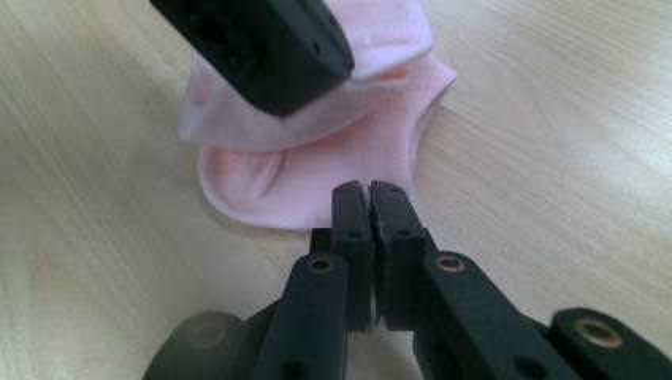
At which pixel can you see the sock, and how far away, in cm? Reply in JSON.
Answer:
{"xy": [333, 167], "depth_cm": 11.5}

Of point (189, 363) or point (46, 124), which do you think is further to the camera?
point (46, 124)

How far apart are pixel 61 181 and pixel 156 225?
0.149 ft

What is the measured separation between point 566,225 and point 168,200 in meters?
0.14

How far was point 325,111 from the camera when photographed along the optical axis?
0.10 m

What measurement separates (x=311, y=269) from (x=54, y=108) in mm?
151

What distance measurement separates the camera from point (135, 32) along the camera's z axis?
0.567 feet

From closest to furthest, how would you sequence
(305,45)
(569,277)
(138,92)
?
(305,45) → (569,277) → (138,92)

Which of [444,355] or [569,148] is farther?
[569,148]

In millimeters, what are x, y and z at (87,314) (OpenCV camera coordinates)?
(-74, 38, 103)

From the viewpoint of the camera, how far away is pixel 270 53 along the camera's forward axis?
72mm

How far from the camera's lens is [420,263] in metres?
0.07

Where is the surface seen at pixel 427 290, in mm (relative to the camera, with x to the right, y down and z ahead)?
(17, 19, 63)

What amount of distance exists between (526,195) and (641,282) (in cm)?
4.0

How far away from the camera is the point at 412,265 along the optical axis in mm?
70

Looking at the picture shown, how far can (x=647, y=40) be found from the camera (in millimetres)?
161

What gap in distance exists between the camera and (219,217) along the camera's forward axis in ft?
0.39

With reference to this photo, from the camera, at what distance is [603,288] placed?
10.3cm
